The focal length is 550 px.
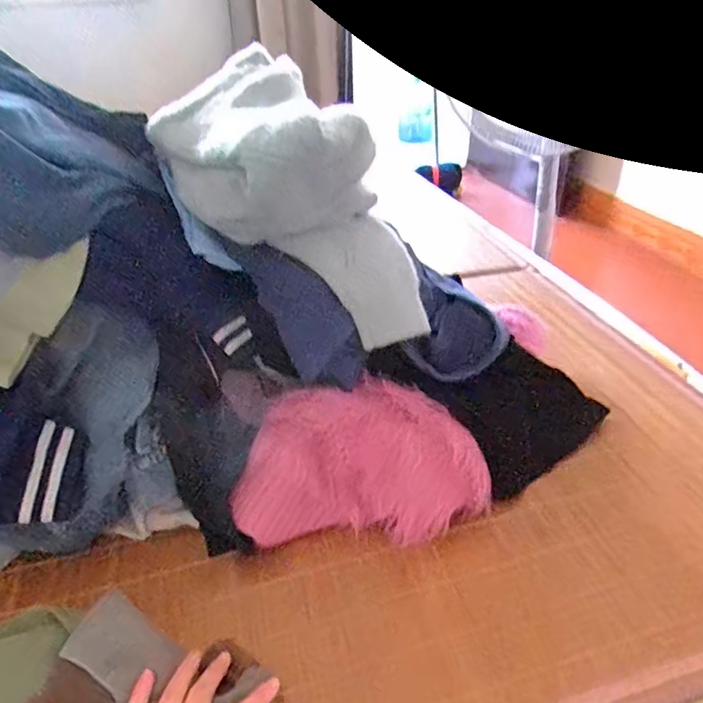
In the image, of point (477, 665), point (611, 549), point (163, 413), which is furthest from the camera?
point (163, 413)

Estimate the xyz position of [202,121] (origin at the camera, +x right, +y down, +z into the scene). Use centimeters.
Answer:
(-16.6, -25.7, 61.2)

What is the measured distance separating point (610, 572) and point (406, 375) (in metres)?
0.281

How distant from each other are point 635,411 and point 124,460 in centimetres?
60.4

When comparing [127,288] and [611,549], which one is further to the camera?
[127,288]

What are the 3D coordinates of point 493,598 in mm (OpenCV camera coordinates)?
(132, 230, 509)

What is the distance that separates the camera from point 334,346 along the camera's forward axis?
618 millimetres

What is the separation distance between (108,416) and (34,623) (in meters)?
0.197

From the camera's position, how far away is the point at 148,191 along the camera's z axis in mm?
627

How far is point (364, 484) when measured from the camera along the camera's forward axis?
572mm

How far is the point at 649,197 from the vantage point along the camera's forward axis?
210.0cm

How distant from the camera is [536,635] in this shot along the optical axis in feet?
1.573

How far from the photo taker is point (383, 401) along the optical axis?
60.6 centimetres

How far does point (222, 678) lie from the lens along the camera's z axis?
445mm

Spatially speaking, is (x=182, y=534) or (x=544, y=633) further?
(x=182, y=534)

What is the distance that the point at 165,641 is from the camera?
459 millimetres

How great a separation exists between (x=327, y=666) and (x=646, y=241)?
6.955 ft

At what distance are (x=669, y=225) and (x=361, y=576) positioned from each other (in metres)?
2.021

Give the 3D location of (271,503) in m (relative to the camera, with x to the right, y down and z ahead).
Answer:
(-0.082, 0.156, 0.560)

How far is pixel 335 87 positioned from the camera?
2481 millimetres

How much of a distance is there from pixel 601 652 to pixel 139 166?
674 mm

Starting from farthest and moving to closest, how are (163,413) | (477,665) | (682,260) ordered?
(682,260) → (163,413) → (477,665)

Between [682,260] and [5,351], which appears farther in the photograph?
[682,260]
